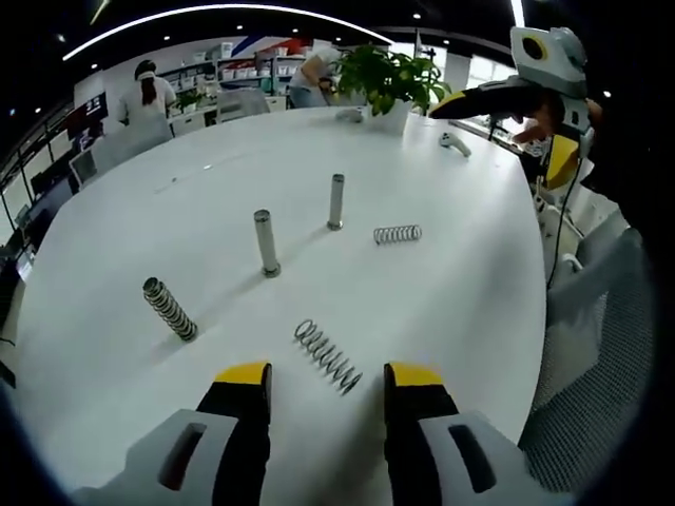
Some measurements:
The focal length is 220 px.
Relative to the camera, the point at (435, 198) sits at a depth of 310 mm.
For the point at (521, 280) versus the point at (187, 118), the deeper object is the point at (187, 118).
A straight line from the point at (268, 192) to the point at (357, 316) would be 214 mm long.
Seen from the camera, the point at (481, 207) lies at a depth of 315 mm.
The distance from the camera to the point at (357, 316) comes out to 162 mm.
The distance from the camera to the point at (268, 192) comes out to 288 mm.
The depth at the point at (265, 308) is 162 mm.
